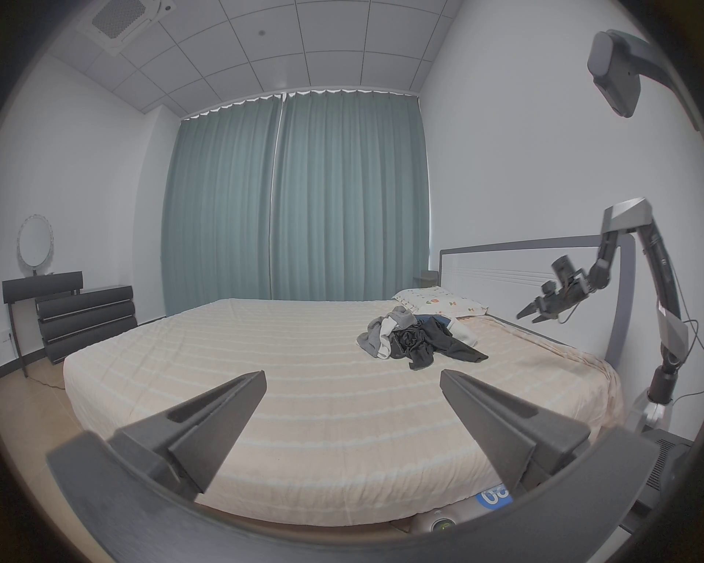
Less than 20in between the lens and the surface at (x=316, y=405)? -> Yes.
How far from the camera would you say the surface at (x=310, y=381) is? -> 19.4in.
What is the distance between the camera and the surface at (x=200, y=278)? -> 75.1in.
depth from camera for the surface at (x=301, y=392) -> 17.5in.
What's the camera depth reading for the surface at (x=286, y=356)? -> 24.8in.
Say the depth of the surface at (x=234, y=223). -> 73.0in.
